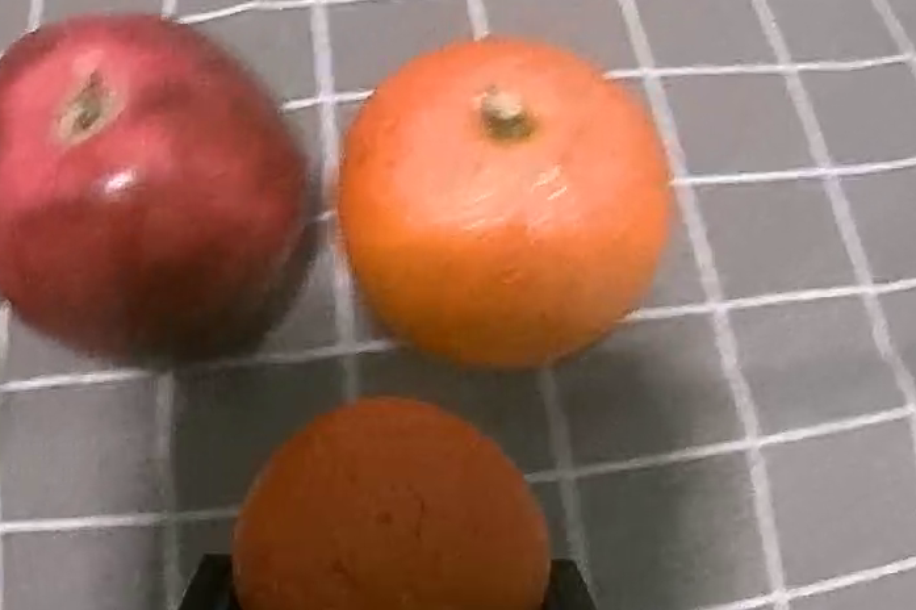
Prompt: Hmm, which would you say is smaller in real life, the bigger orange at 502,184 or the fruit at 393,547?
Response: The fruit

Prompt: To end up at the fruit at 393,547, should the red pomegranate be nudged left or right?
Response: Right

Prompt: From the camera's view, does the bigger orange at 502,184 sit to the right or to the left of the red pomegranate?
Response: Right

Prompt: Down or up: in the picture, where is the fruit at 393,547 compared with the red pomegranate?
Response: Down

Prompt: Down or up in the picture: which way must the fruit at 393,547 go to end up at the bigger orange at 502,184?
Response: Up

